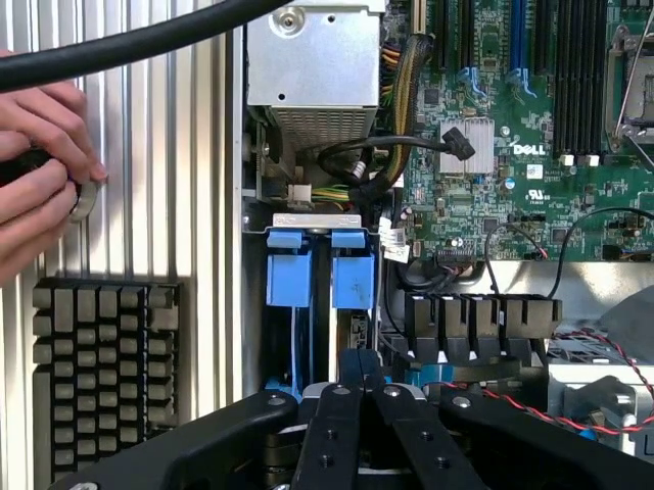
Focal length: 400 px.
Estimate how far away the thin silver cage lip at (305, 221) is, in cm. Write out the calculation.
True size ≈ 4.4 cm
Endpoints: (273, 221), (361, 221)
Apparent size = 361 − 273 = 88 px
Depth = focal length × true size / apparent size = 400 × 4.4 / 88 = 20.0 cm
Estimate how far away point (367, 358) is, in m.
0.142
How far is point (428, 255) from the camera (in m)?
0.343
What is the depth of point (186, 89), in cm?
35.7
